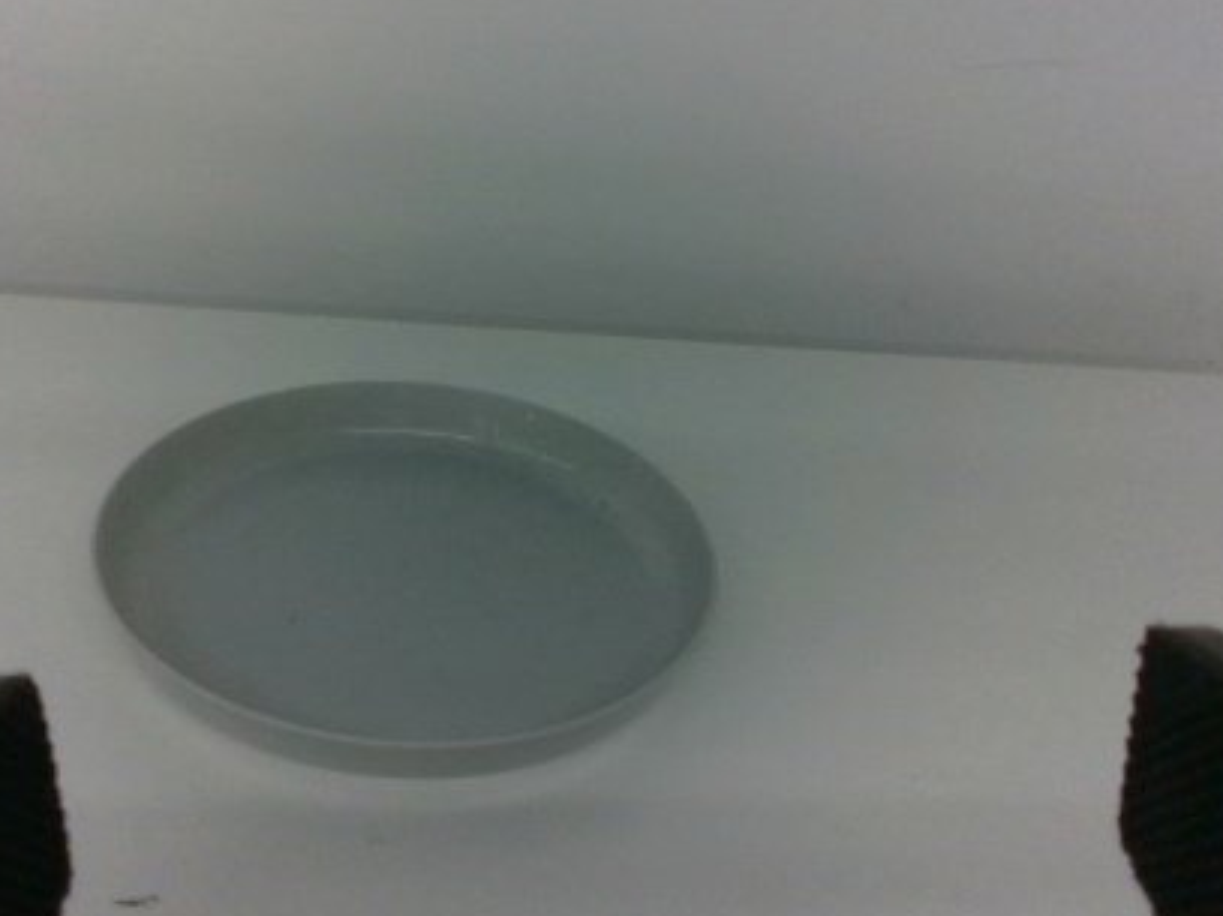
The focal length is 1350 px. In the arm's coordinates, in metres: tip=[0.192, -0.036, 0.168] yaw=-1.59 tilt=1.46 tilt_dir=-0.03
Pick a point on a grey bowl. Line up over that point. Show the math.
Grey bowl: at (410, 569)
Going straight down, the gripper lands: below the picture
Offset right in the picture ≈ -0.026 m
Offset up in the picture ≈ 0.275 m
Picture right, in the arm's axes = (cos(yaw), sin(yaw)) = (cos(-1.59), sin(-1.59)) = (-0.019, -1.000)
Picture up, in the arm's axes = (-sin(yaw), cos(yaw)) = (1.000, -0.019)
Move = offset right × picture right + offset up × picture up = -0.026 × (-0.019, -1.000) + 0.275 × (1.000, -0.019) = (0.275, 0.021) m
Target = tip + move = (0.192, -0.036) + (0.275, 0.021) = (0.467, -0.015) m
Distance to move = √(0.275² + 0.021²) = 0.276 m
Lined up to begin with (within 0.02 m)? 0.276 ≥ 0.02, so no
